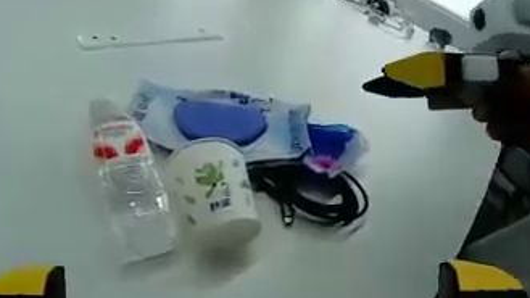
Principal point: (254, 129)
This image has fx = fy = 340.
What are the coordinates, in millimeters, of the bottle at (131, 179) in a camera-centered frame with axes x forward, y right, z up?

(249, -94, -46)

Identify the white paper cup and give its position relative to the camera as x, y, z in millimeters, using the axes x forward, y right, z up.

(264, -35, -50)

